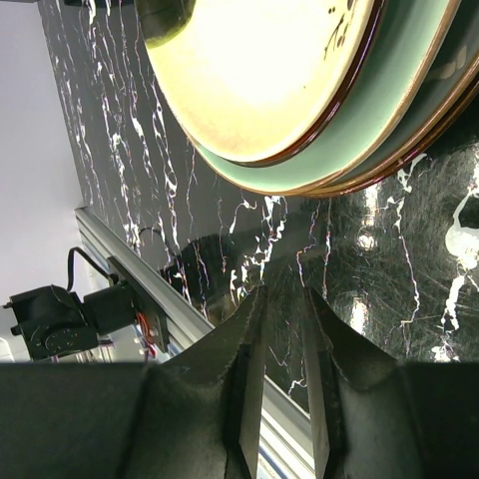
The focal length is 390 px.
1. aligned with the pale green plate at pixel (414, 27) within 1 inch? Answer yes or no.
no
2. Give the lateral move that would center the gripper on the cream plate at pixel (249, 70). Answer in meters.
0.014 meters to the left
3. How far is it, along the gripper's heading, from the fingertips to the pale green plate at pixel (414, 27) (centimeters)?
2.7 centimeters
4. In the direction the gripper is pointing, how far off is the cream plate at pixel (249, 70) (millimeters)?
78 millimeters
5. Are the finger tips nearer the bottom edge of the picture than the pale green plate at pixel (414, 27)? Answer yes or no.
yes
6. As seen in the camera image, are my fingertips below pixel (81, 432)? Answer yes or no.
no
